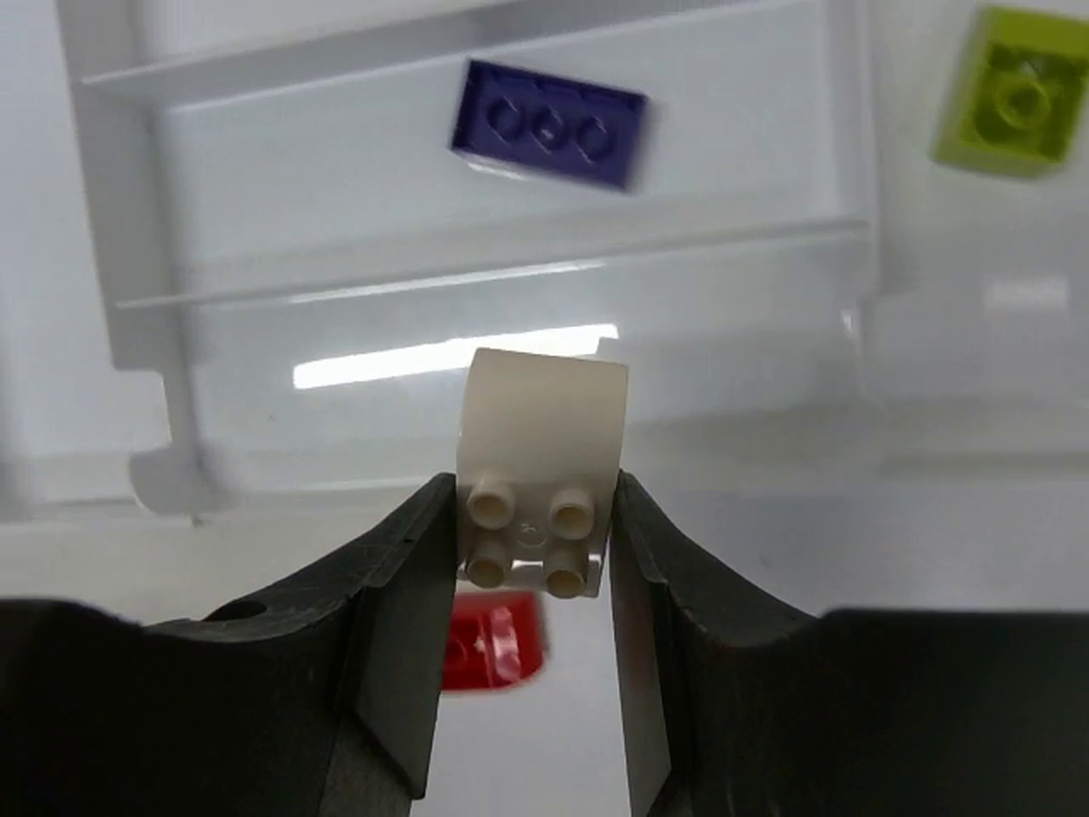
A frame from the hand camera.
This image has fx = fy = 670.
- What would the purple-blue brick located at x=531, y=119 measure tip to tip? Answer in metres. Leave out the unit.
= 0.064
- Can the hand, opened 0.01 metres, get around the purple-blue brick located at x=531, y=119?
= No.
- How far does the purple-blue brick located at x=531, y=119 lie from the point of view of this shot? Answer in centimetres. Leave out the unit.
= 23.1
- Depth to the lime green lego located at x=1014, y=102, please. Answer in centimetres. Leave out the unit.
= 19.9
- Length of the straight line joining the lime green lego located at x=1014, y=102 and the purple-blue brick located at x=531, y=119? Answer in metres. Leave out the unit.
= 0.151
